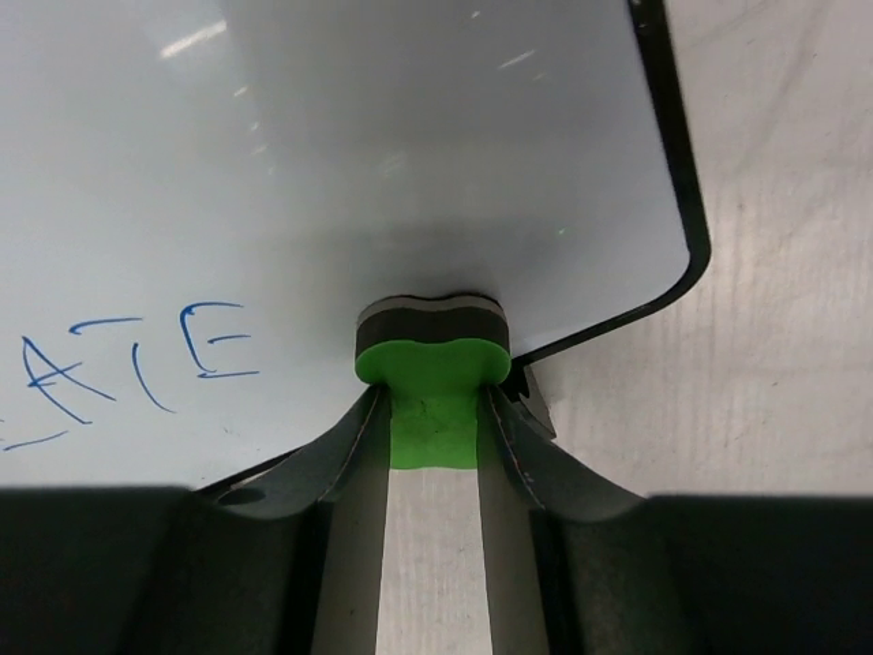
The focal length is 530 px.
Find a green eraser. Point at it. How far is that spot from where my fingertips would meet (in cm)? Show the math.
Where the fingertips would meet: pixel (433, 397), depth ≈ 14.9 cm
Green eraser: pixel (441, 348), depth ≈ 13.4 cm
Ahead = object depth - fingertip depth = 13.4 - 14.9 = -1.5 cm
Right of the fingertips ≈ 0.2 cm
Down from the fingertips ≈ -1.4 cm
Total distance = sqrt(ahead^2 + right^2 + down^2) = sqrt((-1.5)^2 + 0.2^2 + (-1.4)^2) = 2.1 cm
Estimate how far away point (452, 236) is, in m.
0.14
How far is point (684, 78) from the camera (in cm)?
16.2
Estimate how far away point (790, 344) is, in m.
0.17
